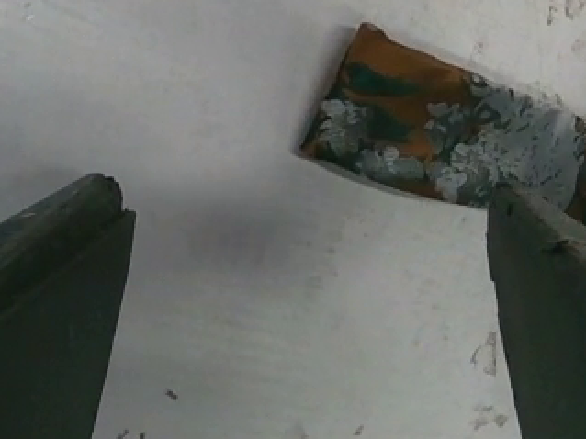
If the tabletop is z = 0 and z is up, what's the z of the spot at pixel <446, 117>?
1.7 cm
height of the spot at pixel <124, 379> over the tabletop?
0.0 cm
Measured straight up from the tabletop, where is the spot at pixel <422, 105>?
1.6 cm
